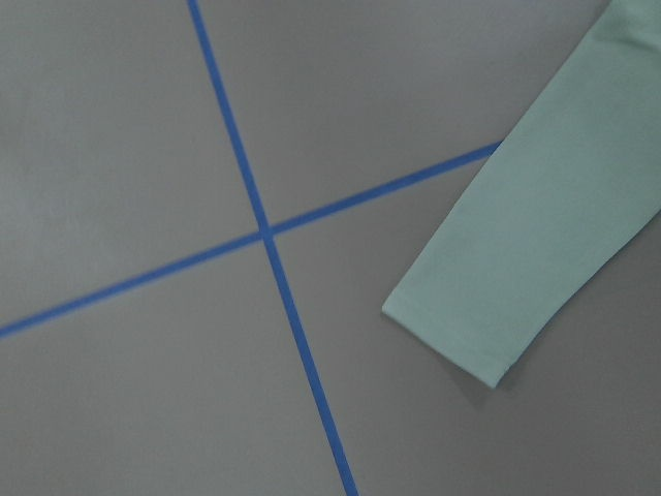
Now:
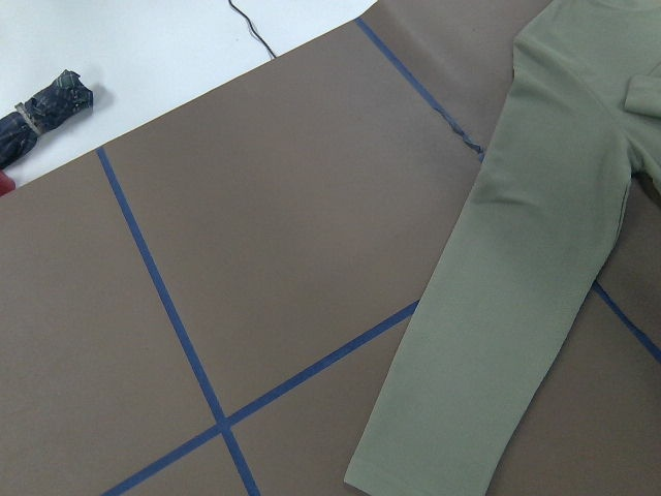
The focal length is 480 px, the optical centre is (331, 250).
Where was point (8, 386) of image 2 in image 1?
[48, 154]
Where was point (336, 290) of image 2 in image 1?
[409, 114]
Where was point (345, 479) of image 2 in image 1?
[383, 308]
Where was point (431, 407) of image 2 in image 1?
[488, 256]
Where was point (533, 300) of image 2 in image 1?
[632, 164]
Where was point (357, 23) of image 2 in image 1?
out of view
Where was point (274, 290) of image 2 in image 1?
[339, 101]
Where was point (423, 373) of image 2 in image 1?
[488, 220]
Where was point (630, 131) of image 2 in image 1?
out of view
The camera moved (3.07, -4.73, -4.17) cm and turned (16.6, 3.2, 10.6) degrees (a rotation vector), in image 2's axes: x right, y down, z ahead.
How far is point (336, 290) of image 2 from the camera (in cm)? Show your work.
Same point in image 1: (409, 114)
Lens distortion: small
Corrected for the turn = (409, 114) rotated by (-16.6, -3.2, -10.6) degrees = (367, 247)
Parallax in y = 247 − 290 = -43 px
Pixels from centre = 247 − 250 = -3 px
Depth = (focal length × move down − pixels from centre × move ahead) / parallax = (480 × (-4.73) − (-3) × (-4.17)) / (-43) = (-2270.4 − 12.51) / (-43) = -2282.91 / (-43) = 53.1 cm
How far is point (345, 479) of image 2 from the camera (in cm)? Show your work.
Same point in image 1: (383, 308)
Lens distortion: small
Corrected for the turn = (383, 308) rotated by (-16.6, -3.2, -10.6) degrees = (383, 448)
Parallax in x = 383 − 345 = 38 px
Pixels from centre = 383 − 331 = 52 px
Depth = (focal length × move right − pixels from centre × move ahead) / parallax = (480 × 3.07 − 52 × (-4.17)) / 38 = (1473.6 − (-216.84)) / 38 = 1690.44 / 38 = 44.5 cm
